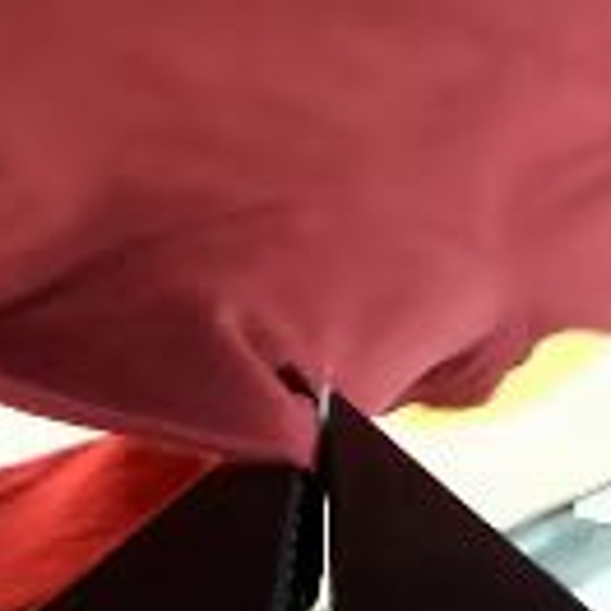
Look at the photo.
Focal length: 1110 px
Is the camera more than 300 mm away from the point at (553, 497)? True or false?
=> true
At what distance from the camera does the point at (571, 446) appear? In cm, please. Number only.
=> 48.8
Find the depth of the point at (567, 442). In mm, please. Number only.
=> 485
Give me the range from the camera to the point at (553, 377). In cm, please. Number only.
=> 45.7
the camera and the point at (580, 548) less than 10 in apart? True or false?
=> false
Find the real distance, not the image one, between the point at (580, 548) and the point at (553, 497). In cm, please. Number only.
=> 3.9
